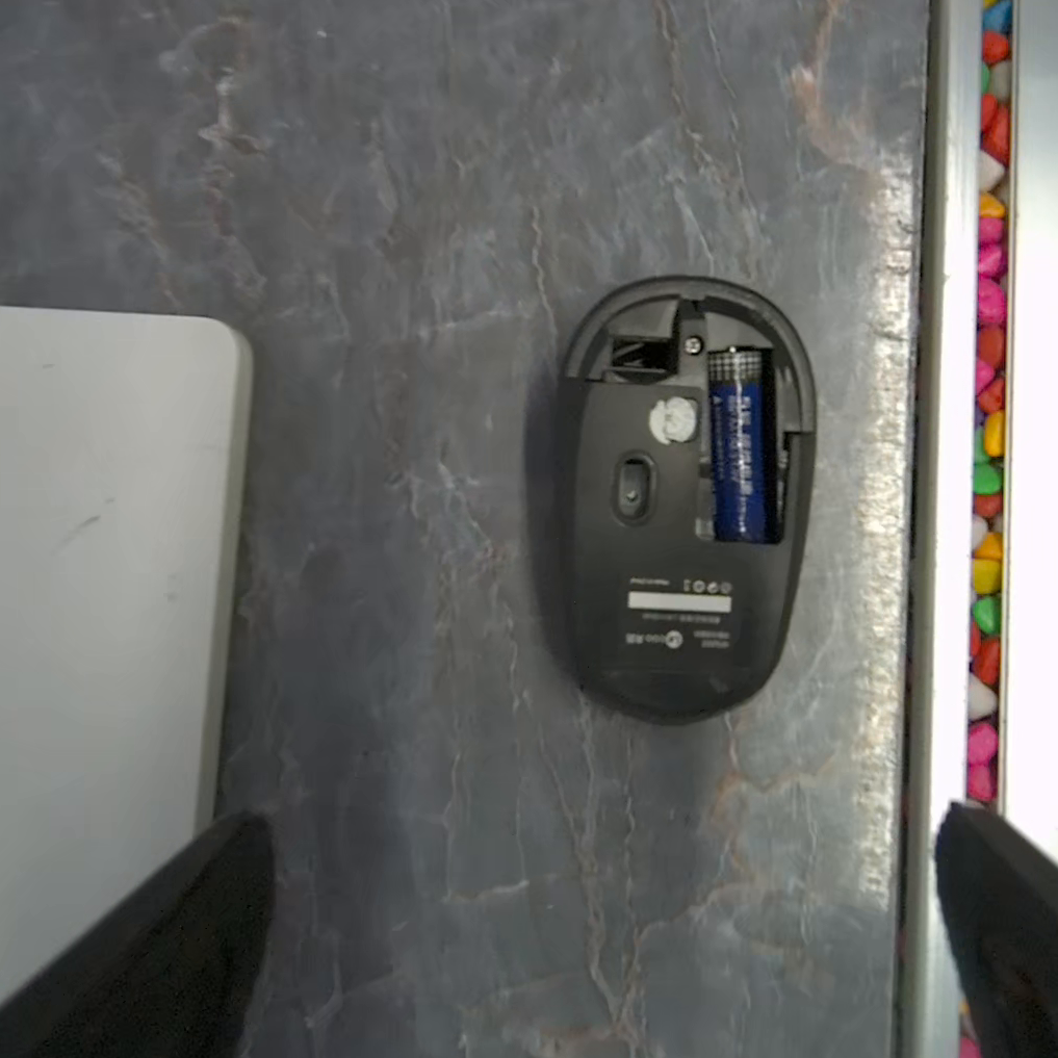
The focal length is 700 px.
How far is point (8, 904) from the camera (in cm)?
17.9
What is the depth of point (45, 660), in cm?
18.1
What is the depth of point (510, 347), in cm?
18.9
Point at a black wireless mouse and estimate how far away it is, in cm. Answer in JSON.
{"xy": [684, 405], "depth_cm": 16.1}
